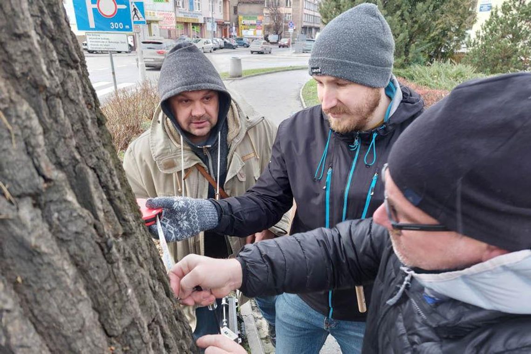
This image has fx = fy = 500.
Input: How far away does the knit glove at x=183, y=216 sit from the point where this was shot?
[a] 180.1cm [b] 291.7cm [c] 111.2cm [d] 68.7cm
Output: c
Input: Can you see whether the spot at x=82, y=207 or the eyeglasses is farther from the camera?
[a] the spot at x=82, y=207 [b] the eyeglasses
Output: b
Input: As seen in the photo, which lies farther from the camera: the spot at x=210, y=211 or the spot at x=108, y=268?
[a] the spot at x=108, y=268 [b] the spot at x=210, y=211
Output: b
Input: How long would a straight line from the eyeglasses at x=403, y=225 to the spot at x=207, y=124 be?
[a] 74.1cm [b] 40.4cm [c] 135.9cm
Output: a
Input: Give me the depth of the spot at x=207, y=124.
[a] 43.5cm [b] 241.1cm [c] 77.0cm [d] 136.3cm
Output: d
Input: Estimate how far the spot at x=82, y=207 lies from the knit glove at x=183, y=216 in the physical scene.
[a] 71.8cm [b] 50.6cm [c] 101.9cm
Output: b
